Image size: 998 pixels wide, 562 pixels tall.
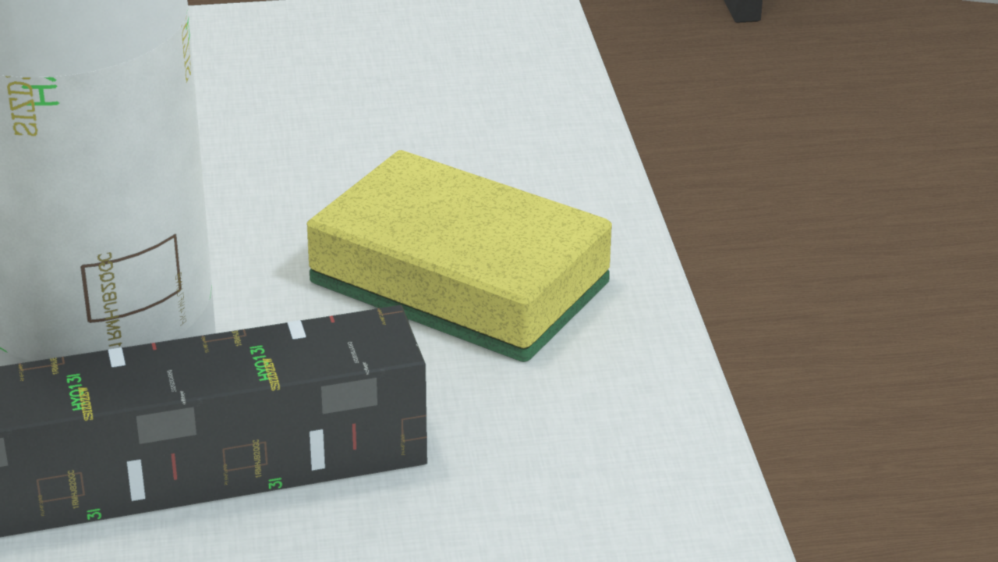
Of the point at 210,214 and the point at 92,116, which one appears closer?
the point at 92,116

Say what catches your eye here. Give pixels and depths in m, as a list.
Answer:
- sponge (461, 254): 0.806 m

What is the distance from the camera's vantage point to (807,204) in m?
2.505

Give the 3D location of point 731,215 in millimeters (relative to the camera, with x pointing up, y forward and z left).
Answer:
(78, 2484, -278)

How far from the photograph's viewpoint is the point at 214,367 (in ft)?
2.357

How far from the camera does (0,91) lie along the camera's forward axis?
26.32 inches

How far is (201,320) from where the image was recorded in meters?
0.757

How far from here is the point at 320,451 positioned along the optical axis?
73.1 cm

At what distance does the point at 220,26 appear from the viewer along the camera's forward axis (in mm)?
1022

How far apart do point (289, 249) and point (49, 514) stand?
0.187 m

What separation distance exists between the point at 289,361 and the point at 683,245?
1735mm

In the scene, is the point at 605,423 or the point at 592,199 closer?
the point at 605,423

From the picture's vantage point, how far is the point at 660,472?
0.746m

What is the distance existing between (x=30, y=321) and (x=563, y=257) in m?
0.207

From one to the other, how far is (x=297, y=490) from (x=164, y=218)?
0.352ft

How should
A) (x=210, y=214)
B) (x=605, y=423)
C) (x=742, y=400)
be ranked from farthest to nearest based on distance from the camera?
1. (x=742, y=400)
2. (x=210, y=214)
3. (x=605, y=423)

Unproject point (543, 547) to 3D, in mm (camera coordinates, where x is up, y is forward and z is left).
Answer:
(-91, 713, -15)

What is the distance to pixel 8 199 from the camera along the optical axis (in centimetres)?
69.3
